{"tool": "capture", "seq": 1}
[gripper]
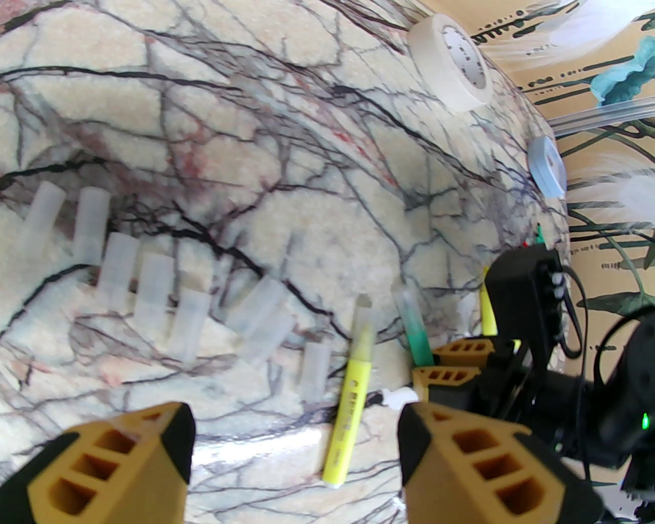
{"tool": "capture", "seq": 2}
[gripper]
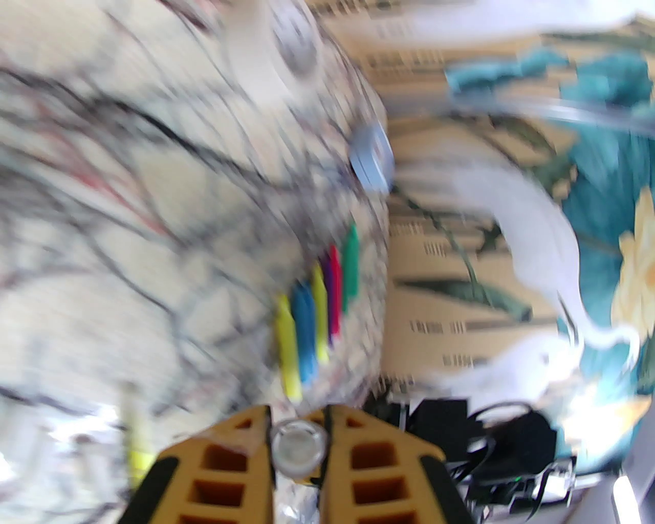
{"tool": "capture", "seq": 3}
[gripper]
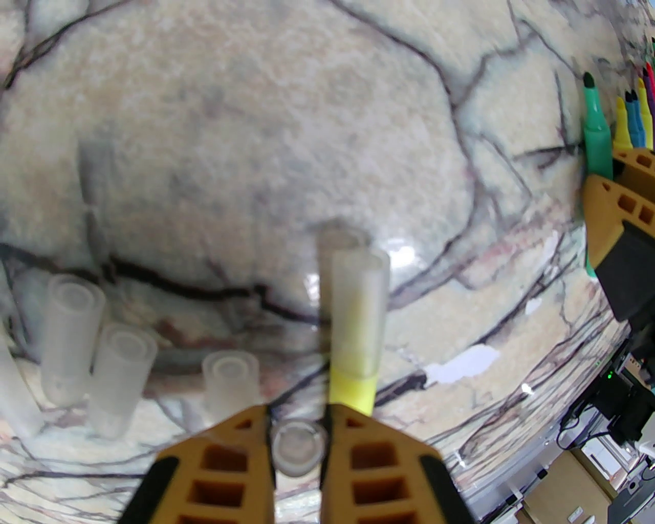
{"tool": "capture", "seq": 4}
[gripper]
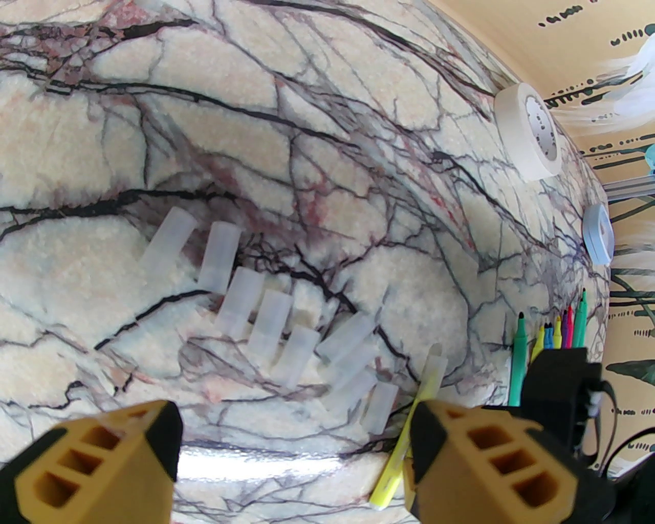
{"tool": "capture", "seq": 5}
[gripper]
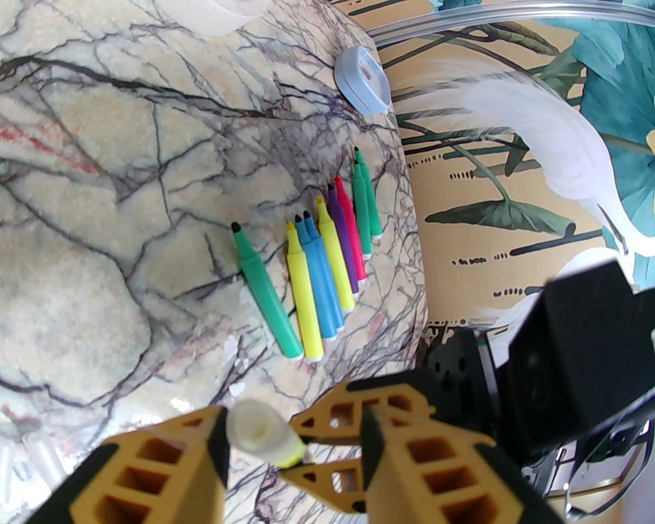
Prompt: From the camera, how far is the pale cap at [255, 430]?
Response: 9.1 centimeters

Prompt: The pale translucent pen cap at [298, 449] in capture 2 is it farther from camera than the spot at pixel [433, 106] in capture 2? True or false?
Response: false

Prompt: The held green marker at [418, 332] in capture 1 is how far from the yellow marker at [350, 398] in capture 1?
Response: 7.7 centimeters

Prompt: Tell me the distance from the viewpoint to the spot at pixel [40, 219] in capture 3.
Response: 6.3 centimeters

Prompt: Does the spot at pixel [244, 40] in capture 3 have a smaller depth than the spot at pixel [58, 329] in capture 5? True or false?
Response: true

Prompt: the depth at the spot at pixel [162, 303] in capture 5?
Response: 18.2 centimeters

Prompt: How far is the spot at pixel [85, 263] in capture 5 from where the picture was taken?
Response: 14.4 centimeters

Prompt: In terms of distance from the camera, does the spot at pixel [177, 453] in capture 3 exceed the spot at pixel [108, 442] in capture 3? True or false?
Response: false

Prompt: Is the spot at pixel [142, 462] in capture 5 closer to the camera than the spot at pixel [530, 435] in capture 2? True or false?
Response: true

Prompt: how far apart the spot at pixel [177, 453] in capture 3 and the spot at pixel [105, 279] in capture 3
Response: 4.5 centimeters

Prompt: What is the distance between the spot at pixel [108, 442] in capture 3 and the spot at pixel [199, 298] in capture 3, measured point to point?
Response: 7.6 centimeters

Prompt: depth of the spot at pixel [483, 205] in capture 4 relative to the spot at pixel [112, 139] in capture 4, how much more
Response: 11.5 centimeters

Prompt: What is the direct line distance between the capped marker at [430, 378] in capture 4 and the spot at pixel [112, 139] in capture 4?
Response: 25.9 centimeters

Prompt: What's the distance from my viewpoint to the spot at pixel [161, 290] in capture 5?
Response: 18.3 centimeters

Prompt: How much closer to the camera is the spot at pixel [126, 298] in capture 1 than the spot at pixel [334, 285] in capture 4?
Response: 5.4 centimeters

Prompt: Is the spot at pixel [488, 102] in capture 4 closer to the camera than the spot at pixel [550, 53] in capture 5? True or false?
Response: true

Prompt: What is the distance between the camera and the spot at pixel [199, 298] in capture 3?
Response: 8.4 centimeters

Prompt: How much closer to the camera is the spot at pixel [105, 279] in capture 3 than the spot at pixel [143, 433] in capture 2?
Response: 8.6 centimeters

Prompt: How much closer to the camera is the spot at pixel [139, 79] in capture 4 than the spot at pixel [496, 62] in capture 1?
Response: 29.3 centimeters

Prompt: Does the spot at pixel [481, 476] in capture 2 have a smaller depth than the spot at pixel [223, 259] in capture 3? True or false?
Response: false

